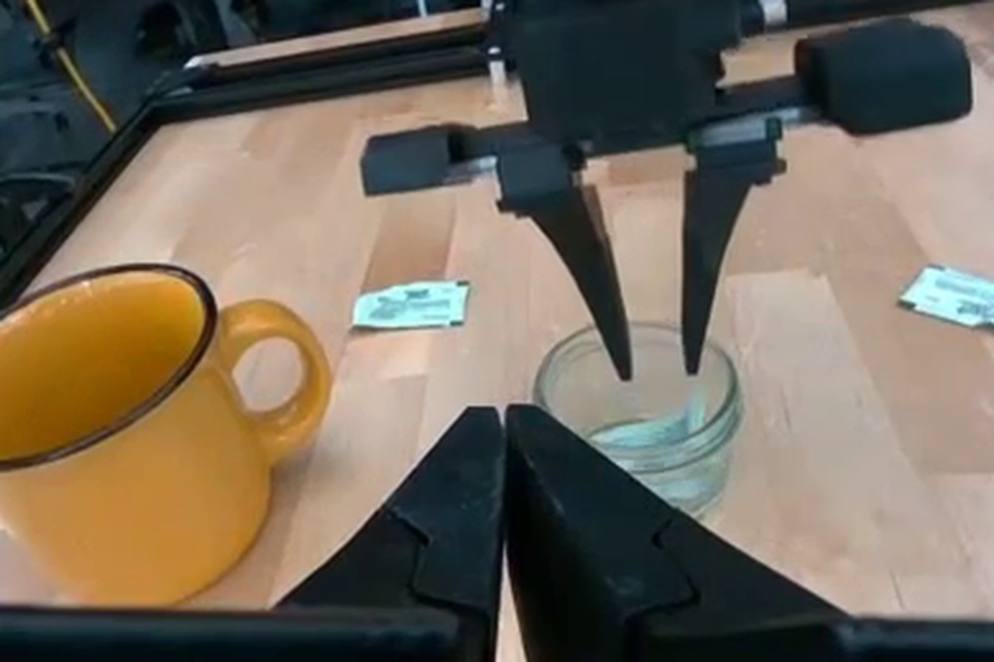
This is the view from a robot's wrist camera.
**Question:** If the cup should be pushed toward the yellow mug, do the fingers go on its left or right side in the camera image?
**Answer:** Right

**Question:** Suppose a robot labels objects in order along a horizontal pass, and the cup gets an earlier label than the yellow mug. Did it start at the right or left?
**Answer:** Right

